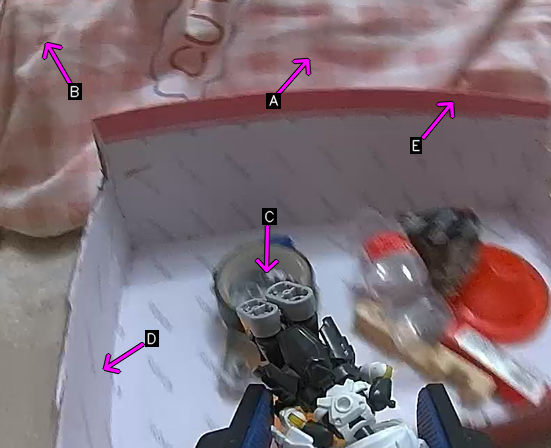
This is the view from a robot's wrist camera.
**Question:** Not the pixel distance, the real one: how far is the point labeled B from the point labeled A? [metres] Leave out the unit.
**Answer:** 0.178

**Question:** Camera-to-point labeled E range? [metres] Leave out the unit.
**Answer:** 0.223

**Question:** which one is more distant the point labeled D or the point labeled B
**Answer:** point labeled B

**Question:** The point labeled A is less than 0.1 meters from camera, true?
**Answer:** No

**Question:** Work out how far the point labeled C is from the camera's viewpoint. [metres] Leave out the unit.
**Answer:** 0.215

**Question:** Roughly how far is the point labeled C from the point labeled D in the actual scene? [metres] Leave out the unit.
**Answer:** 0.094

